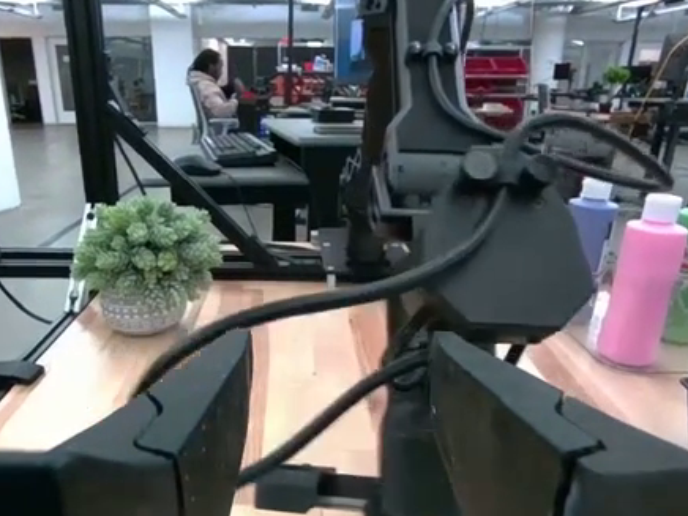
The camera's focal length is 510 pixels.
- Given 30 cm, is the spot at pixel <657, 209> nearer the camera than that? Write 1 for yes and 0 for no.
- 0
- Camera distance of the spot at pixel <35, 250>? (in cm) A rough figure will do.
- 71 cm
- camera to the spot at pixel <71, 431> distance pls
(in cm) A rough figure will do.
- 38 cm
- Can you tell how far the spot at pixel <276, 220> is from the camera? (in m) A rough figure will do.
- 1.14 m
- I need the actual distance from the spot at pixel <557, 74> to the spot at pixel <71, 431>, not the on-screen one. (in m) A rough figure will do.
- 4.99 m
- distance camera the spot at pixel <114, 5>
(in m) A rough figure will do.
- 3.92 m
